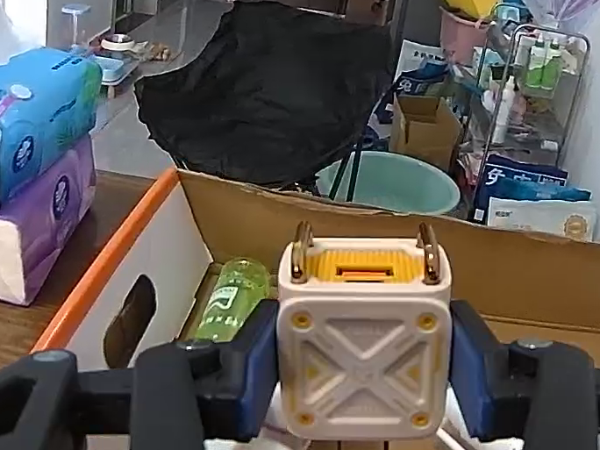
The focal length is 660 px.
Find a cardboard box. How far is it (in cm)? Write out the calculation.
Position in the image: (425, 132)
Endpoints: (393, 119), (458, 139)
Apparent size = √((458 − 393)² + (139 − 119)²) = 68 px
True size ≈ 23.2 cm
Depth = focal length × true size / apparent size = 660 × 23.2 / 68 = 225.2 cm
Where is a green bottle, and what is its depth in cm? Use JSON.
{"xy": [250, 275], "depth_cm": 37.6}
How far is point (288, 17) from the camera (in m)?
1.681
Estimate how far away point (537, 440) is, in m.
0.074
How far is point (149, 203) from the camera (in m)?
0.350
